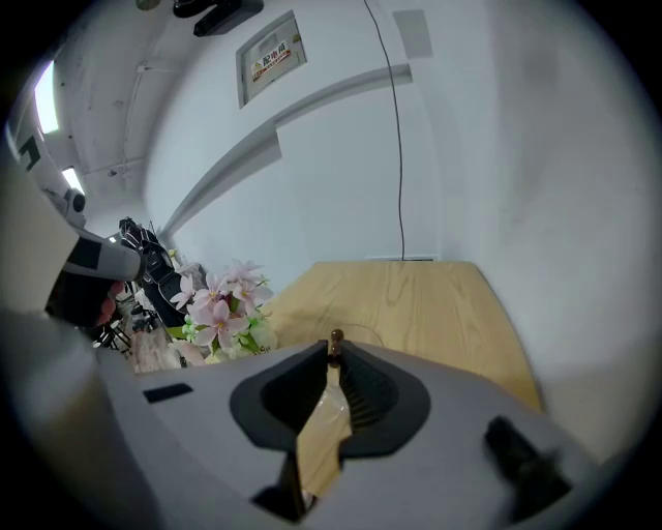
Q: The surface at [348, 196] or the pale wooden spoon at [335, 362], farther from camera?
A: surface at [348, 196]
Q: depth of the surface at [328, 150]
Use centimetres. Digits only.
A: 61.5
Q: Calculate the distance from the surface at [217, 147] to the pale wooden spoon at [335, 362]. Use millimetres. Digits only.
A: 1361
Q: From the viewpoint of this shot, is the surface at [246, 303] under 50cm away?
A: yes
